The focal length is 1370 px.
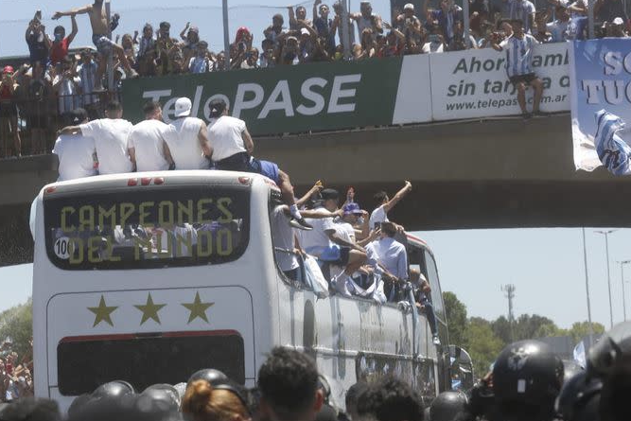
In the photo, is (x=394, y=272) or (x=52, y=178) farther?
(x=52, y=178)

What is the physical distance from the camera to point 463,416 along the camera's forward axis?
6.38m

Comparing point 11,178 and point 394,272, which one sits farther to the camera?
point 11,178

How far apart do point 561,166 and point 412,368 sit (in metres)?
6.32

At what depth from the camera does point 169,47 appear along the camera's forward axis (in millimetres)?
22926

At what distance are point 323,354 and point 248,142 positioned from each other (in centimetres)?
222

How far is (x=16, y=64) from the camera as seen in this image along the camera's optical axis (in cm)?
2398

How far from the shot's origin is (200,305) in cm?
1234

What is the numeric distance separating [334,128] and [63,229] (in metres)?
10.6

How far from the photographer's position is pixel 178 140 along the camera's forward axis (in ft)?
43.8

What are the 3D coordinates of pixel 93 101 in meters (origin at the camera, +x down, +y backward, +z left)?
(-1.82, -22.97, 3.72)

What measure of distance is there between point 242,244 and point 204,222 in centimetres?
44

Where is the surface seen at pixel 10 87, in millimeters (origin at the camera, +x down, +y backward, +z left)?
(-2108, -23513, 5221)

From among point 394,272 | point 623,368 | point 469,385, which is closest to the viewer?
point 623,368

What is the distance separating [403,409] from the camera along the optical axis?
6.20 m

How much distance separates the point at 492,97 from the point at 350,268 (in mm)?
7749

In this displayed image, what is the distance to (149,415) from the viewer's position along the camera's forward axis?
2359 mm

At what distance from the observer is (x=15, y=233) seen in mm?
26646

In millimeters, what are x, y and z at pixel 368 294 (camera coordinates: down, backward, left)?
(951, -15463, -598)

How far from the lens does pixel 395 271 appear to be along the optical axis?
17072 millimetres

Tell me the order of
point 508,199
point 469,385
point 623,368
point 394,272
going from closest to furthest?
point 623,368 < point 394,272 < point 469,385 < point 508,199

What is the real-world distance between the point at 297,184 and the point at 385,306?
25.2 ft

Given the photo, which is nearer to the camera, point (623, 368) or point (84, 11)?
point (623, 368)
